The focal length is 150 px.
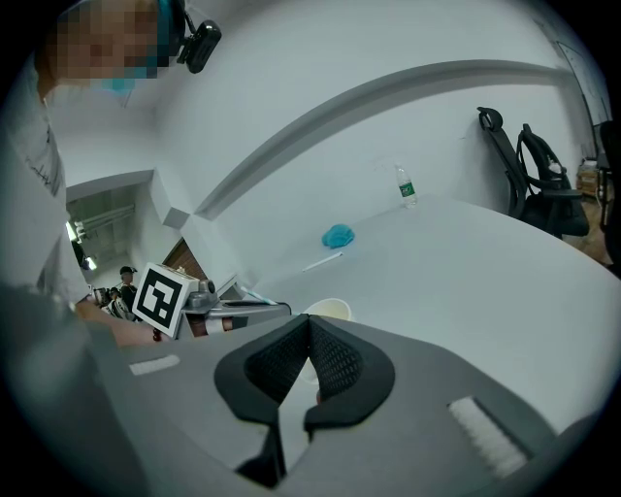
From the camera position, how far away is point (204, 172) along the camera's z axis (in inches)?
40.44

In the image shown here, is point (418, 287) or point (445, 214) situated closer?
point (418, 287)

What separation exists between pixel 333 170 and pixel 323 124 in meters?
0.320

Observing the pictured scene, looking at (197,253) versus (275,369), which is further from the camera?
(197,253)

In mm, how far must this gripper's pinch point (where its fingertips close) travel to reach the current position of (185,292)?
157

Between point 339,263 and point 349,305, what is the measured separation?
0.707 ft

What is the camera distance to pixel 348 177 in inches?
35.42

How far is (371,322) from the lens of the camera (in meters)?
0.233

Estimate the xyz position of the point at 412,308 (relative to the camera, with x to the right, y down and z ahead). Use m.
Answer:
(0.174, 0.106, 0.210)

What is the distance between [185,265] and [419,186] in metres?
3.060

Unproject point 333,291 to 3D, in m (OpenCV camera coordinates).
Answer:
(0.059, 0.121, 0.376)

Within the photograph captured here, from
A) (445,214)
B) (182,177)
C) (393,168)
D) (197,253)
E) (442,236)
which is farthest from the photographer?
(197,253)

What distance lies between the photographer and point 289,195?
1.055 m

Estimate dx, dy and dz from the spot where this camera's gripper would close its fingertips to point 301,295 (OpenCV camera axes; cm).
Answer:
(-2.2, 9.8, 32.7)

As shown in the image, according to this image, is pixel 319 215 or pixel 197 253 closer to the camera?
pixel 319 215

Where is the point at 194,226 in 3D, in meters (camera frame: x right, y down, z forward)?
(-1.182, -0.198, 1.258)

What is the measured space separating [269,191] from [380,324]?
3.676ft

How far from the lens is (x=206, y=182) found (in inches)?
41.80

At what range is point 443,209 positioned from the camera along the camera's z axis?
436 millimetres

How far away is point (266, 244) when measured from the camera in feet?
4.200

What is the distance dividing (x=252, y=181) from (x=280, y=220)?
0.402 m

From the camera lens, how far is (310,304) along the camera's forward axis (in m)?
0.370

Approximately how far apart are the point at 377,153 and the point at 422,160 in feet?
0.976

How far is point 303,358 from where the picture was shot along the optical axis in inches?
3.48

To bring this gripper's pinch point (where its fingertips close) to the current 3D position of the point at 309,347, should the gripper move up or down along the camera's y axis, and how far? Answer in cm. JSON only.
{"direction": "down", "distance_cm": 2.1}

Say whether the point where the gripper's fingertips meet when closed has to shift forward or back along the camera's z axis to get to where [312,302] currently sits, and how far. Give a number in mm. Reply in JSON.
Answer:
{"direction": "forward", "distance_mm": 269}

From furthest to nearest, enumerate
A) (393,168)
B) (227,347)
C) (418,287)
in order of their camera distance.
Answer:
1. (393,168)
2. (418,287)
3. (227,347)
